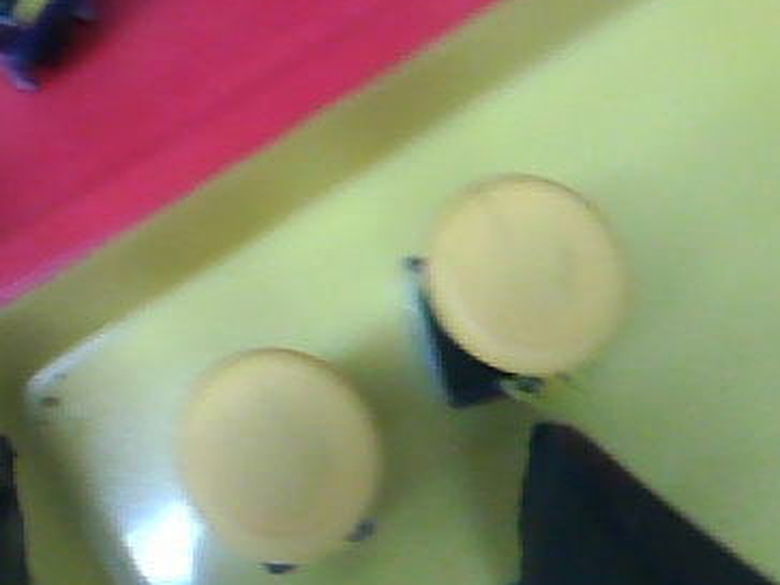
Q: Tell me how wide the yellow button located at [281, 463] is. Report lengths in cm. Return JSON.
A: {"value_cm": 3.7}
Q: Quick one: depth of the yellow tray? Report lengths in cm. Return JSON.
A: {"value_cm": 28.8}
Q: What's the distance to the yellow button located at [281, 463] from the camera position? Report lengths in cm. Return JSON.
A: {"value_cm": 19.2}
